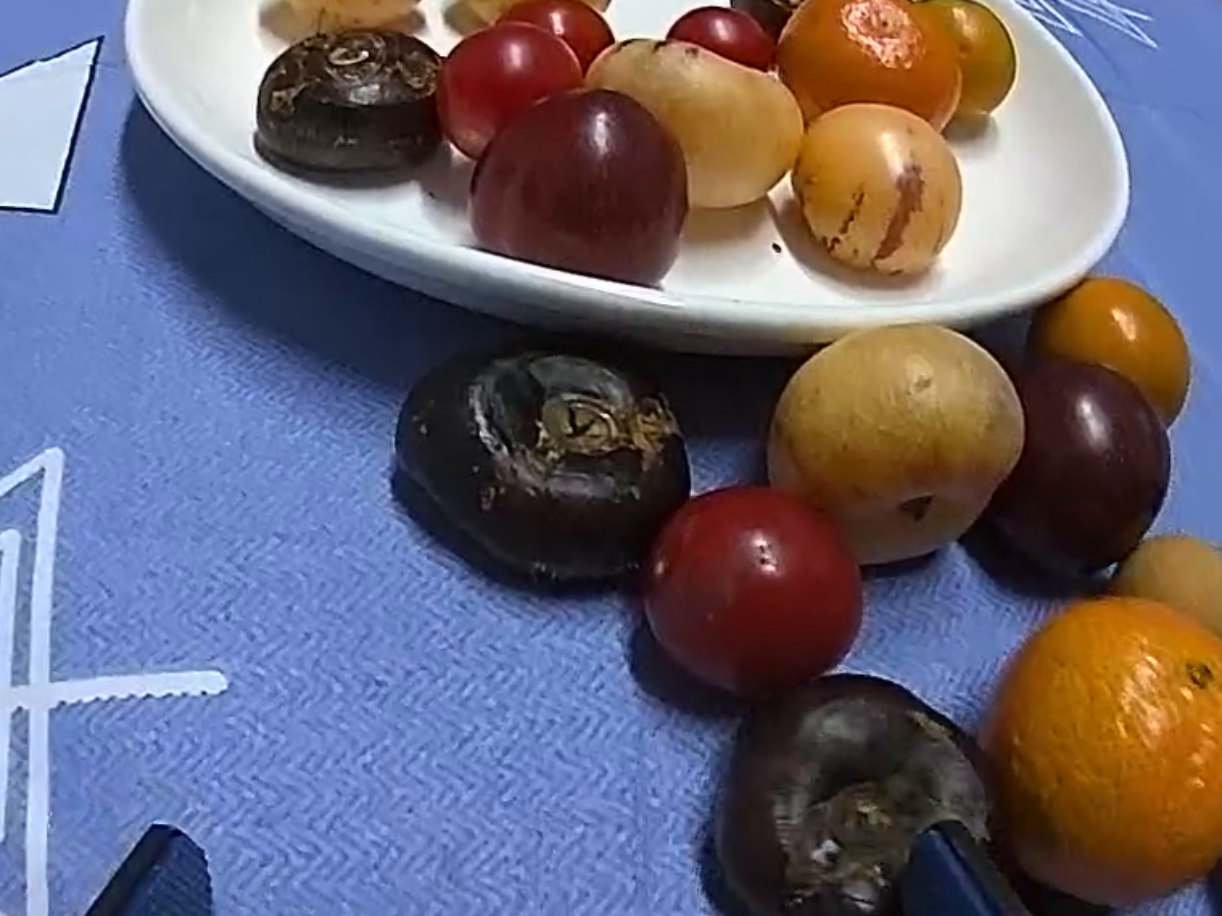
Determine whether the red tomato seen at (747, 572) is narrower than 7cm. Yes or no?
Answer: yes
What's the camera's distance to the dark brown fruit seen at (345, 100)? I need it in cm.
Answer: 18.3cm
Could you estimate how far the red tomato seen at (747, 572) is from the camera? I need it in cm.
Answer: 13.3cm
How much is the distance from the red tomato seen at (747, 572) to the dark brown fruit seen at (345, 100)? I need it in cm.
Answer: 12.8cm
